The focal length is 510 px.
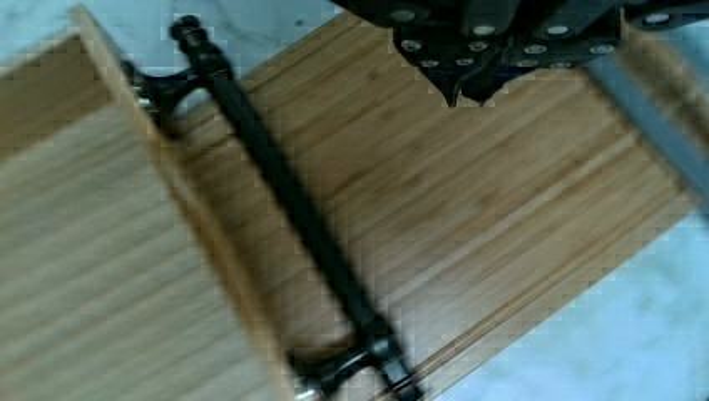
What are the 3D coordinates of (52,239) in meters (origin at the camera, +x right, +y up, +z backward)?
(-0.239, -0.035, -0.399)

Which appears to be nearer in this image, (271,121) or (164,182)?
(164,182)

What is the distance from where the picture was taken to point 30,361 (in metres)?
0.378

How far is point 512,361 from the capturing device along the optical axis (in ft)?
1.242

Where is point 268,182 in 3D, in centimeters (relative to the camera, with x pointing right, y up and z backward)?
(-6.4, 0.8, -35.1)

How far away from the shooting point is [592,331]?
1.256 ft

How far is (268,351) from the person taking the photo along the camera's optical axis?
0.951 feet

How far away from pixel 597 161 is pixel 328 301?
0.238 metres

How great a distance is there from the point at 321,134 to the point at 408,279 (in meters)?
0.136

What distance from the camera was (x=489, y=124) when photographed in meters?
0.419

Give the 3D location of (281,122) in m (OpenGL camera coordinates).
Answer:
(-0.067, 0.060, -0.425)

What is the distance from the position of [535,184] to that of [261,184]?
217 mm

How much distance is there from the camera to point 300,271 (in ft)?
1.293

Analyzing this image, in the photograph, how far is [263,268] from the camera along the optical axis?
395 mm

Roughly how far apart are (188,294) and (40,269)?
115mm

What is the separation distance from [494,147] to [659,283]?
16.0 cm

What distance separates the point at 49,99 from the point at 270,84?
164 mm

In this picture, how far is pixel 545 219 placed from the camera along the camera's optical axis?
0.400 meters

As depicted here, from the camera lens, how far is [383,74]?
17.07 inches
